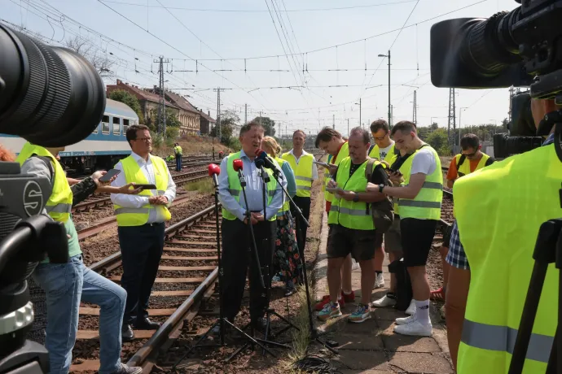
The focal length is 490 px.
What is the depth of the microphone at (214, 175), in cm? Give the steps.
Opposite edges: (215, 163), (215, 187)
Physical span parallel to the image plane ≈ 20.2 cm
Span in the image = 187 - 163 = 24 px
Depth = focal length * physical span / span in the image = 490 * 20.2 / 24 = 412.4 cm
